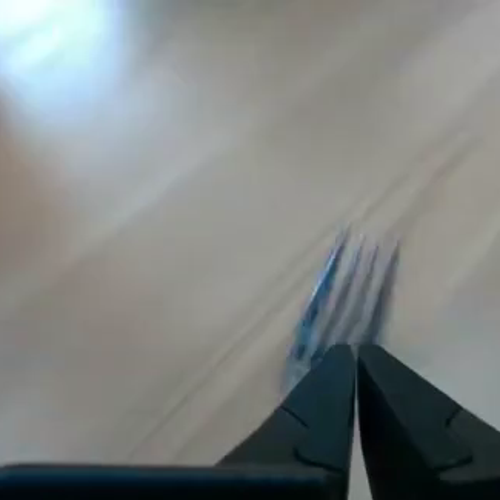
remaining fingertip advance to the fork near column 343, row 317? Approximately 42 mm.
